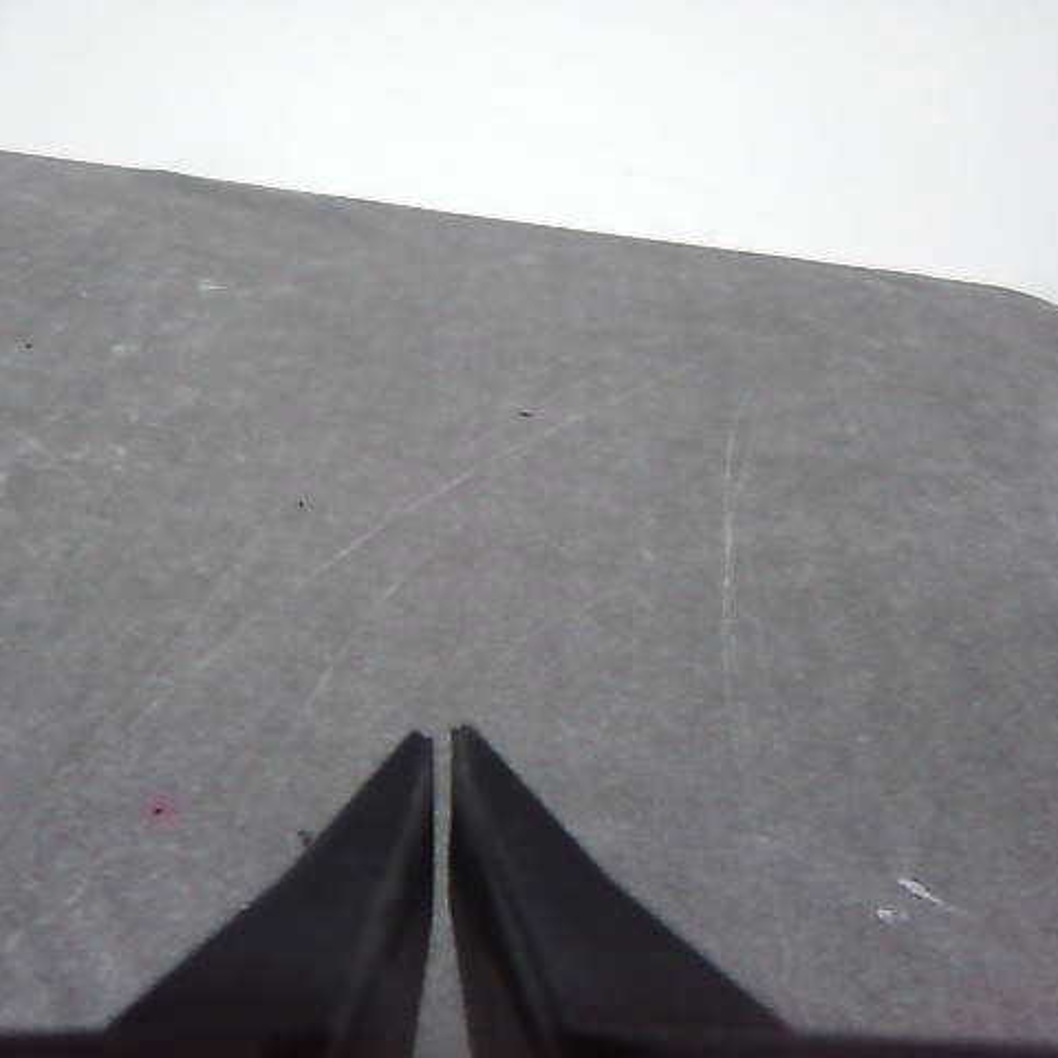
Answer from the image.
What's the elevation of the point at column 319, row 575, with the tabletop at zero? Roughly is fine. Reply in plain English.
Measured up from the tabletop, the point at column 319, row 575 is at 0 cm.

